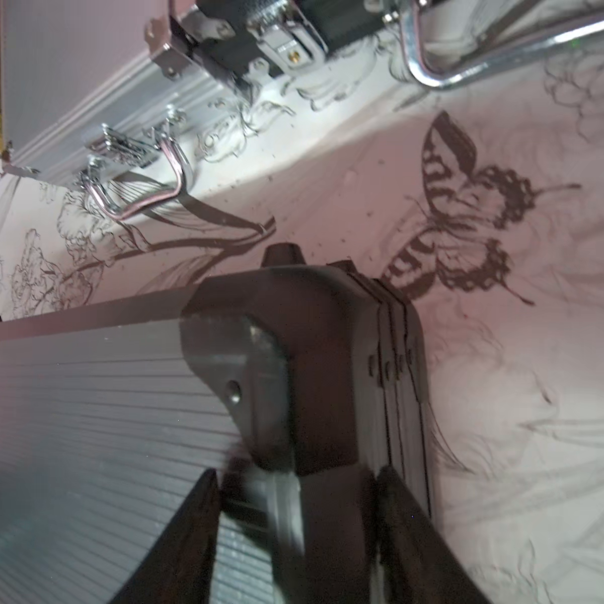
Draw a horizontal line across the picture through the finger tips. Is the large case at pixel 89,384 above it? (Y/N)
Y.
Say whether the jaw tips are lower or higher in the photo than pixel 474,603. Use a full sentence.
In the photo, the jaw tips appear higher than pixel 474,603.
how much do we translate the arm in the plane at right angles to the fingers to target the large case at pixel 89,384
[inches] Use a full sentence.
To aim the arm at the large case at pixel 89,384, jog it 3.2 inches left and 0.0 inches up.
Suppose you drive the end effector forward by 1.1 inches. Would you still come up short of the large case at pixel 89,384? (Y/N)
Y
